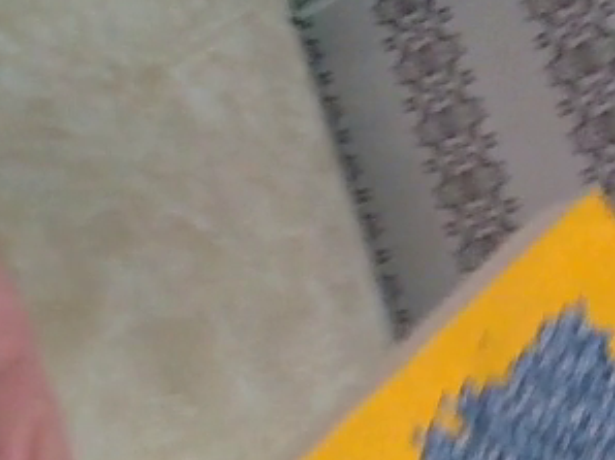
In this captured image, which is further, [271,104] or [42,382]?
[271,104]

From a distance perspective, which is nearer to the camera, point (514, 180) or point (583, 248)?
point (583, 248)

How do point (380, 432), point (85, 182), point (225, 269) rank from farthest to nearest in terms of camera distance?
point (225, 269) → point (85, 182) → point (380, 432)

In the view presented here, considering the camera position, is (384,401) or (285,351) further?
(285,351)

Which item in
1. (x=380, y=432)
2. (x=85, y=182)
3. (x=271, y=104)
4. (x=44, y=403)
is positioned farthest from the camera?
(x=271, y=104)

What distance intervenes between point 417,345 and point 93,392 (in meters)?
0.263

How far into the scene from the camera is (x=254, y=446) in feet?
1.617

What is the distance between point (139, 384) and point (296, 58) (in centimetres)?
34.4

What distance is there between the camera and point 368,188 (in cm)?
76.6

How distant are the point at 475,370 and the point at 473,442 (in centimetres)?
1.8

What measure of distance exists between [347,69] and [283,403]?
366 millimetres

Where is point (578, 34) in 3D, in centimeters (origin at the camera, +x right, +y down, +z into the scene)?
(22.1, -16.0, 64.6)

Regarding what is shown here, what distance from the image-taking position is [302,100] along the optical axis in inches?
26.65

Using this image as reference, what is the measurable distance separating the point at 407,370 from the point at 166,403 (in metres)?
0.284

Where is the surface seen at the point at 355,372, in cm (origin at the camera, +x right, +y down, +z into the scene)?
(3.7, 10.6, 60.2)

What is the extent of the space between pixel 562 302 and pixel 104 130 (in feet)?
1.120

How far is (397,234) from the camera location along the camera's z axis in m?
0.750

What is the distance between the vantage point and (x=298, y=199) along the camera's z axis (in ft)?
2.038

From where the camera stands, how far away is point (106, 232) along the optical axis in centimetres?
46.5

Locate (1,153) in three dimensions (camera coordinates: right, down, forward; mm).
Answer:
(-152, -38, 430)

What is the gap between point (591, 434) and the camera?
205 millimetres

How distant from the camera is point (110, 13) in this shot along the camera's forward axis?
0.530 meters

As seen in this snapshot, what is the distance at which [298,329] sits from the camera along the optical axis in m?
0.566
